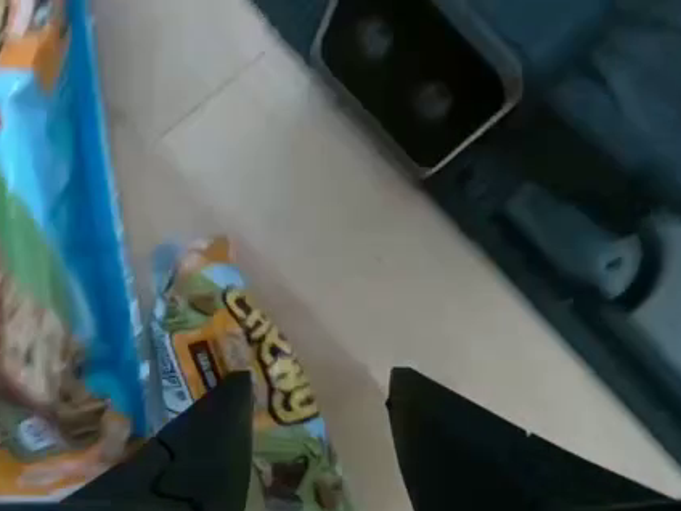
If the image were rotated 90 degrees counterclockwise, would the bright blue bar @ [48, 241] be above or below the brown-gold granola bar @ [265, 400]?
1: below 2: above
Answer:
1
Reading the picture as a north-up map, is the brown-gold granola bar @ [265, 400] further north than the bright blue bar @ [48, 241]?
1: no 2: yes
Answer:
1
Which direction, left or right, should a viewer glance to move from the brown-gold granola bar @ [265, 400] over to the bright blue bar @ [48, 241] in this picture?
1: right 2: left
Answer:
2
